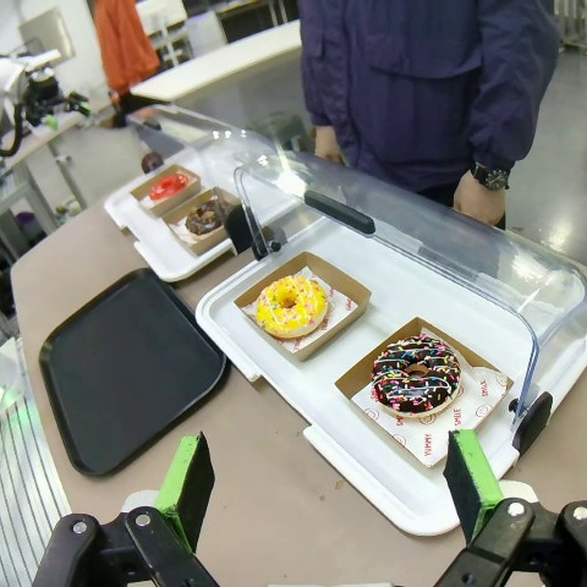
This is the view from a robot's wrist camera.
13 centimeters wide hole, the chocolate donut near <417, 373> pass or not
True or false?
true
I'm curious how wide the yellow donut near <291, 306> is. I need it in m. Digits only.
0.094
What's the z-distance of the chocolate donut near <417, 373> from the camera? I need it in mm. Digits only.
444
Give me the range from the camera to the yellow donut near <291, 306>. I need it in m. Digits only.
0.566
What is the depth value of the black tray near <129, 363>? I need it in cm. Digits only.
57.9
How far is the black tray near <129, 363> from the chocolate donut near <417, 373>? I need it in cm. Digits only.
41.4
